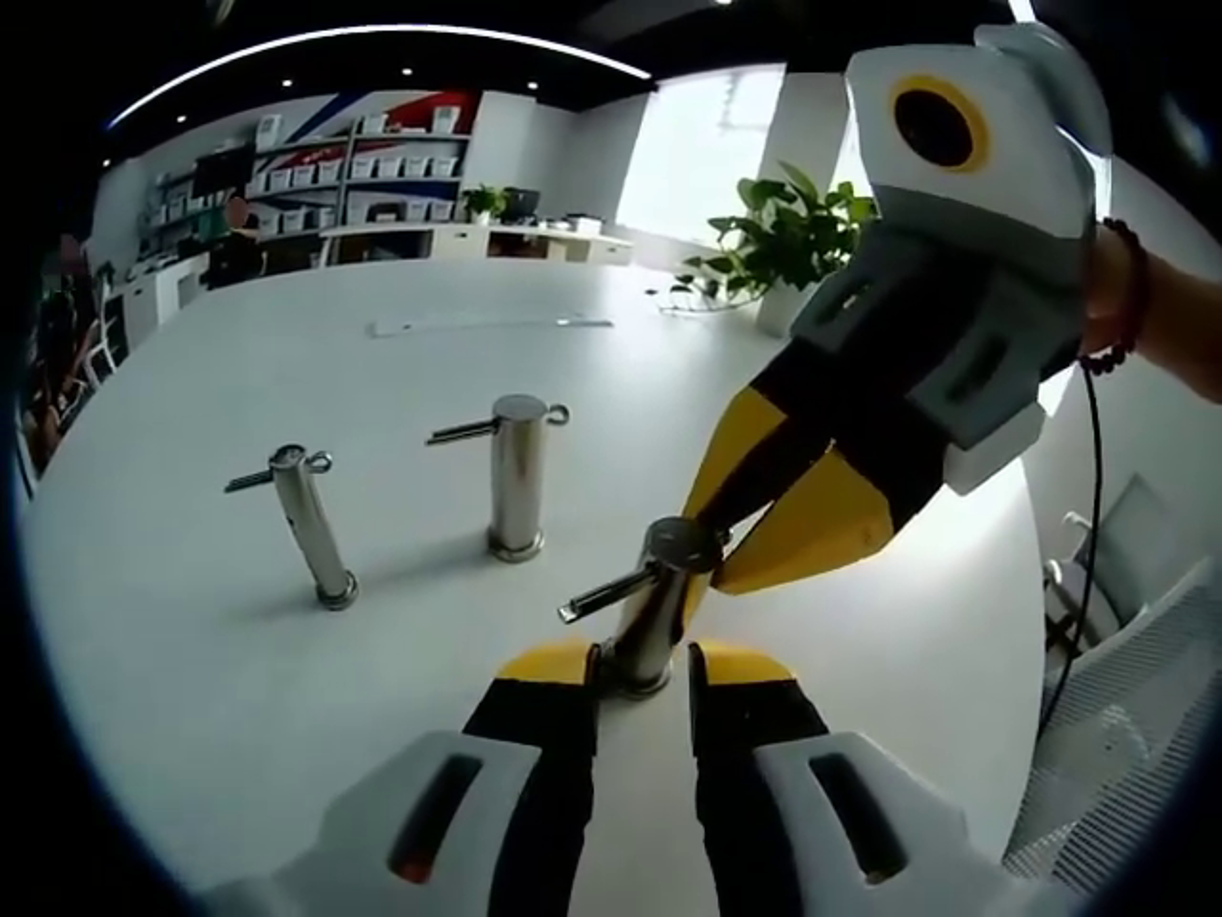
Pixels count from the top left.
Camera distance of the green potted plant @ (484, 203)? approx. 259.6cm
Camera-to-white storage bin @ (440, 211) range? approx. 379.8cm
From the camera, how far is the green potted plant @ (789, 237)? approx. 61.1cm
